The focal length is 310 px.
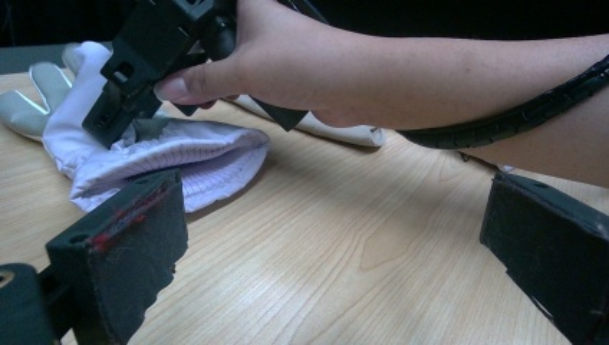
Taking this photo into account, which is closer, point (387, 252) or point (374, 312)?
point (374, 312)

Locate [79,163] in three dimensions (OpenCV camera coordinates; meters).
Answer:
(-0.147, -0.006, 0.202)

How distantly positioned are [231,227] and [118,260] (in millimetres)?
129

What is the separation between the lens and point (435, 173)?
268mm

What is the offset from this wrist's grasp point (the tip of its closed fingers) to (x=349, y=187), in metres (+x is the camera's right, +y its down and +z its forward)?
(0.025, 0.004, 0.124)

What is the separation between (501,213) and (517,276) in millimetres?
16

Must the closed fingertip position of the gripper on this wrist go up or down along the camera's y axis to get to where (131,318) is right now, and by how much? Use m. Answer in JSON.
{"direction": "down", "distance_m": 0.023}

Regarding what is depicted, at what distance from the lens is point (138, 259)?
6.7 centimetres

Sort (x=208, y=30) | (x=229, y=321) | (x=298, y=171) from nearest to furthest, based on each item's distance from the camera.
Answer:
(x=229, y=321)
(x=208, y=30)
(x=298, y=171)

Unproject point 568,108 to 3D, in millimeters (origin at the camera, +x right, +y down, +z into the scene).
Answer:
(116, -28, 137)

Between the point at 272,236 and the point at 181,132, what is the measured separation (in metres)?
0.10

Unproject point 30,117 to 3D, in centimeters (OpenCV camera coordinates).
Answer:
(-21.7, -4.4, 24.5)

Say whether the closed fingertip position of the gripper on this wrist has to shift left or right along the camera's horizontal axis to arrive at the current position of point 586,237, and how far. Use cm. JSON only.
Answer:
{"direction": "right", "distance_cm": 4.4}

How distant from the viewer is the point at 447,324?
0.15 m

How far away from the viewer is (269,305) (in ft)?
0.48

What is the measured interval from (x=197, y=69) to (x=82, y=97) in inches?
3.70

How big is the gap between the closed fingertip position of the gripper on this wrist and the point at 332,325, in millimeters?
67

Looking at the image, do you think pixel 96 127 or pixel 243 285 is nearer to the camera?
pixel 243 285

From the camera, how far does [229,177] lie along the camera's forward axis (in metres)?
0.21

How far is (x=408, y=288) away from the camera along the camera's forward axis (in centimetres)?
16.2

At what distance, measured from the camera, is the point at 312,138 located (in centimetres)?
30.4

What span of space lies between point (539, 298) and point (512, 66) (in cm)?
11.3

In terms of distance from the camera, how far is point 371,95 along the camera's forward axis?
0.529ft

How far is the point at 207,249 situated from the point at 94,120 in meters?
0.12

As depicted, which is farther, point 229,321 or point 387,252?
point 387,252

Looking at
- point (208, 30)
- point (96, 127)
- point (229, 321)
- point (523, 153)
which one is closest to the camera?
point (229, 321)

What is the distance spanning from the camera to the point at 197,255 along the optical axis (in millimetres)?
168
